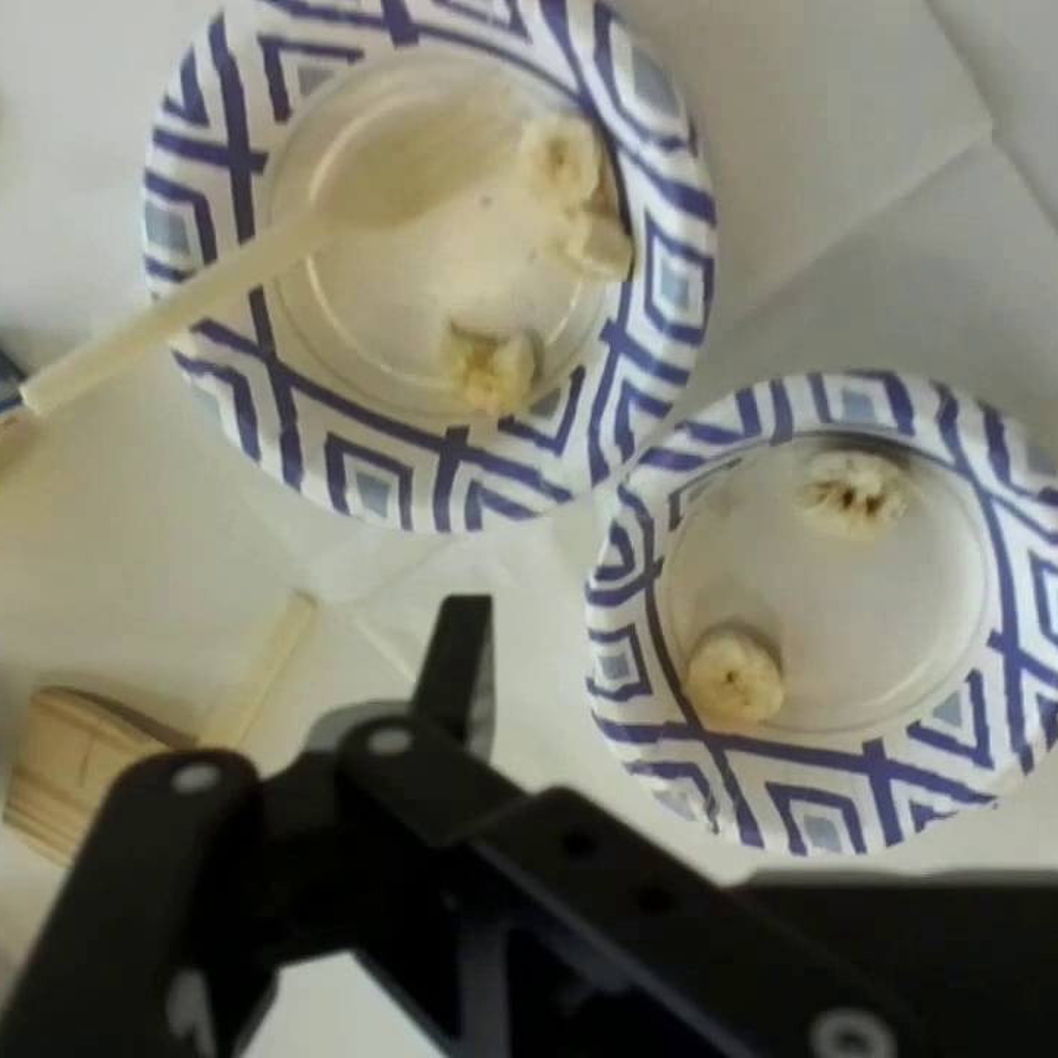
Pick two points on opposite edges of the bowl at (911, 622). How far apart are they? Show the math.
Real size ≈ 13.7 cm
Edges: (773, 850), (899, 373)
Size in pixels = sqrt((899 - 773)^2 + (850 - 373)^2) = 493 px
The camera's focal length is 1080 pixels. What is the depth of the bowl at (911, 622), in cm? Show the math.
Distance from the camera = focal length * real size / size in pixels = 1080 * 13.7 / 493 = 30.0 cm
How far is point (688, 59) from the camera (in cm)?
28.8
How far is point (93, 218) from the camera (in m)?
0.32
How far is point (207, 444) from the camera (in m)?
0.34
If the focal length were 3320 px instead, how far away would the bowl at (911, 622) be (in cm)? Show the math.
Distance from the camera = focal length * real size / size in pixels = 3320 * 13.7 / 493 = 92.3 cm
